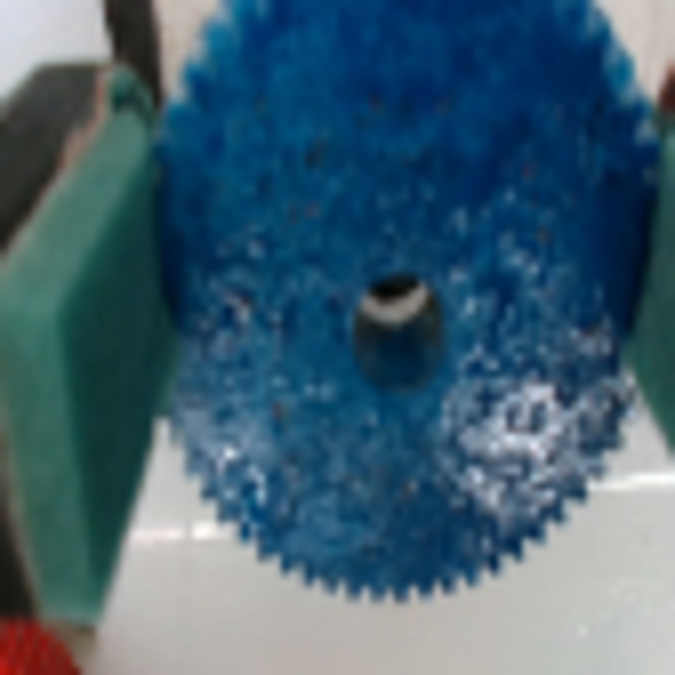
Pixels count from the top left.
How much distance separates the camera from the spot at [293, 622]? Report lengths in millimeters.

Depth: 411 millimeters.

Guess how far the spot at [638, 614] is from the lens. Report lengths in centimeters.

I'd say 40.8 centimeters.

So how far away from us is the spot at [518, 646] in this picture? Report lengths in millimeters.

Looks like 414 millimeters.

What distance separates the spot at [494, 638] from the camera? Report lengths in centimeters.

I'd say 41.2 centimeters.

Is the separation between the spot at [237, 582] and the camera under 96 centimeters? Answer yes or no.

Yes

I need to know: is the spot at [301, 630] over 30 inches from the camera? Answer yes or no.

No

